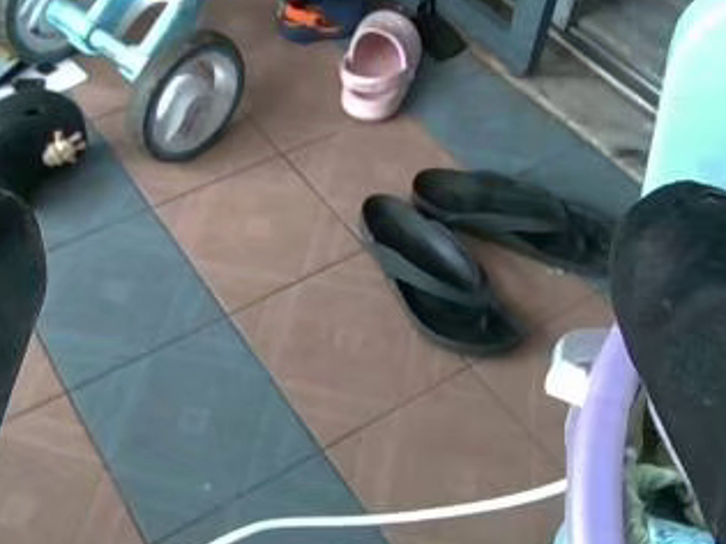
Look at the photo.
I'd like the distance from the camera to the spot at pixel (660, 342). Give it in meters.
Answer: Roughly 0.096m.
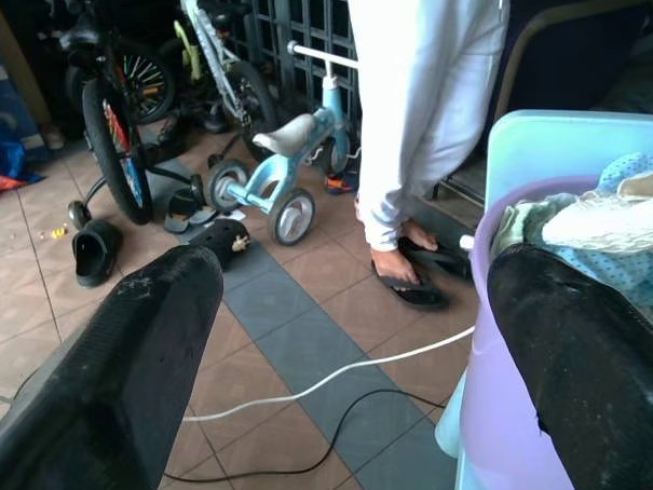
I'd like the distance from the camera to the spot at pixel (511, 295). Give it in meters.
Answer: Roughly 0.090m.
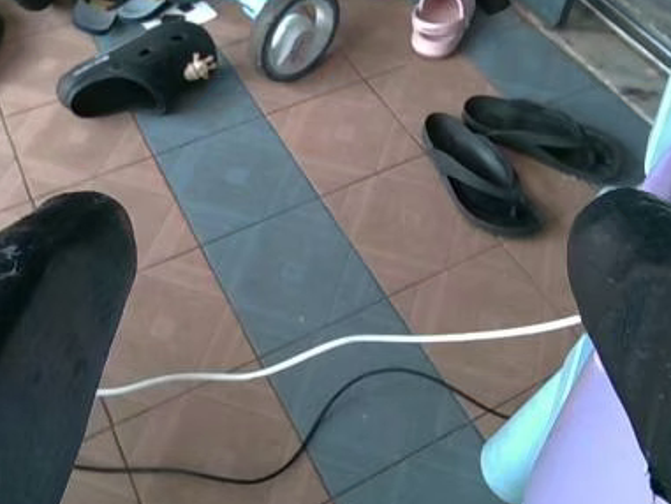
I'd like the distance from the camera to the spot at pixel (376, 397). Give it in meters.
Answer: Roughly 0.899m.
